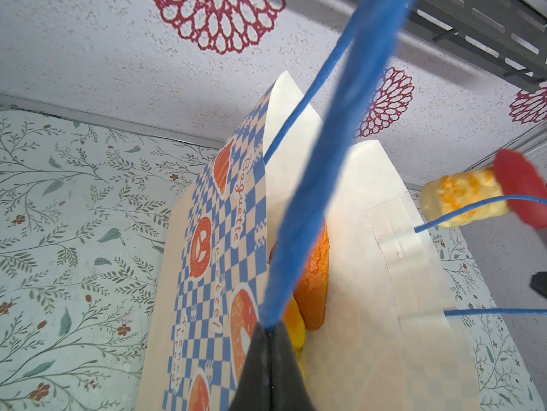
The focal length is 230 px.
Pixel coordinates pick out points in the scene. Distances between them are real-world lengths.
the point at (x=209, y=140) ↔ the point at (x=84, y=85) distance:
23.6 centimetres.
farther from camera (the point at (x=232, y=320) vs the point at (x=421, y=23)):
The point at (x=421, y=23).
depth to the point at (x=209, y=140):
51.9 centimetres.
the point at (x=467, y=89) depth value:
49.3 centimetres.
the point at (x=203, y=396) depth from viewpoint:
14.6 centimetres.
